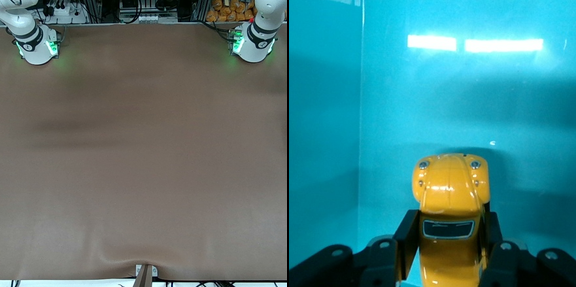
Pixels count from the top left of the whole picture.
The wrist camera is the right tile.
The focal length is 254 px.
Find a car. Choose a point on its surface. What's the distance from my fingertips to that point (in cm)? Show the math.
Where the fingertips would meet: at (451, 234), depth ≈ 16.4 cm
Car: at (450, 227), depth ≈ 14.3 cm
Forward = object depth - fingertip depth = 14.3 - 16.4 = -2.1 cm
Right of the fingertips ≈ 0.1 cm
Down from the fingertips ≈ -1.2 cm
Straight-line distance = sqrt(forward^2 + right^2 + down^2) = sqrt((-2.1)^2 + 0.1^2 + (-1.2)^2) = 2.4 cm
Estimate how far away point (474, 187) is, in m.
0.151
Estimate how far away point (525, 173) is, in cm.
19.8
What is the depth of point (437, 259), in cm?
14.1
